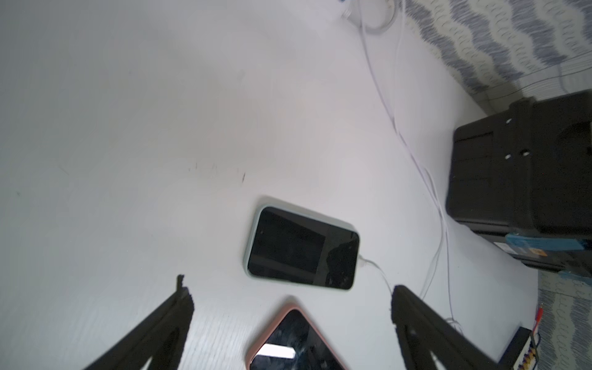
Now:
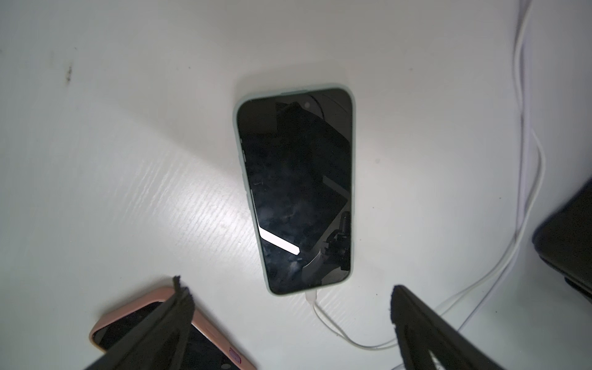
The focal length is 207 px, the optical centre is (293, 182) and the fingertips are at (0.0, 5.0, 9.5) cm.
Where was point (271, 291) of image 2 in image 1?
[343, 289]
